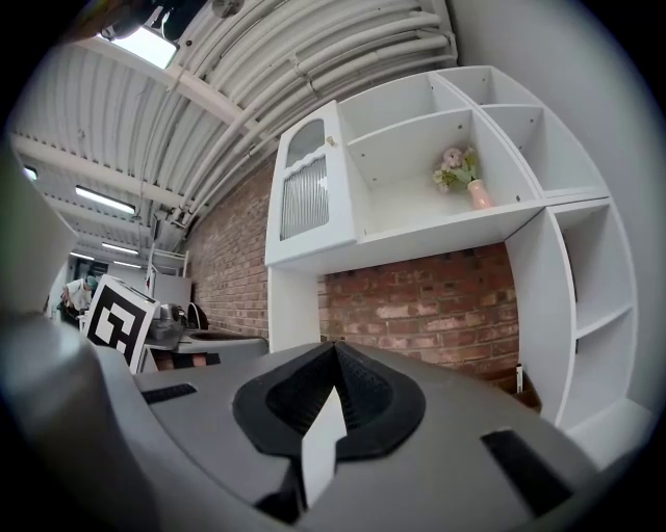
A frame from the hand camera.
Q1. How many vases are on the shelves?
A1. One

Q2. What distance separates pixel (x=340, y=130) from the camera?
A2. 0.425 m or so.

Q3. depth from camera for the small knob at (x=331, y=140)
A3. Maybe 0.402 m.

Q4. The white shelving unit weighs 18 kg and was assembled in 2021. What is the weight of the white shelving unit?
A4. The white shelving unit weighs 18 kg.

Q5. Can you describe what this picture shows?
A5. A fisheye view past a gripper shows a white shelving unit with a glass-paned door and a pink vase of flowers, set against a brick wall under a white corrugated ceiling with pipes.

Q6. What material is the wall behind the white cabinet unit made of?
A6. Red brick

